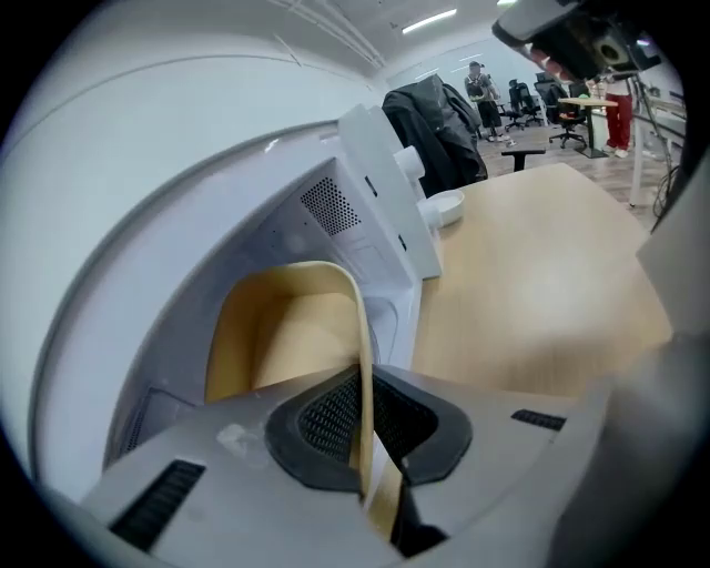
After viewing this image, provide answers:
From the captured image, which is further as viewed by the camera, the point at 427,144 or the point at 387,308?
the point at 427,144

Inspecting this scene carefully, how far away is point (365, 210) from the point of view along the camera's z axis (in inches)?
5.80

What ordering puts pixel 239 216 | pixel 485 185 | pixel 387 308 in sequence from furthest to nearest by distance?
pixel 485 185 > pixel 387 308 > pixel 239 216

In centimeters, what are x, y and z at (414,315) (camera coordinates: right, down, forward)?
(7.0, 3.9, 19.7)

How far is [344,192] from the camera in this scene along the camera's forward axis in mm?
138

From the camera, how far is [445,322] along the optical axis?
19.4 centimetres

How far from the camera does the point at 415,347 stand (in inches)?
7.59

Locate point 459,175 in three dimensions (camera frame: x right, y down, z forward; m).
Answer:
(0.390, -0.410, 0.512)

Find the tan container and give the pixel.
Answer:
(284, 334)

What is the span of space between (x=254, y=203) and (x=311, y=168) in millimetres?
53

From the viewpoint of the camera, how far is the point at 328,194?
0.144 m

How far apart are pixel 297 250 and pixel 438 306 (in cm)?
20.7

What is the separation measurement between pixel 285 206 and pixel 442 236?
0.276 meters

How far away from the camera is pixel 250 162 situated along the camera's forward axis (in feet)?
0.225

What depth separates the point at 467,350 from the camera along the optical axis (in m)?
0.157

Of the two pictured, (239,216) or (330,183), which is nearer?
(239,216)

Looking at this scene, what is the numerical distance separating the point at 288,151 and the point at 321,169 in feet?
0.143

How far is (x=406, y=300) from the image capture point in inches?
8.08
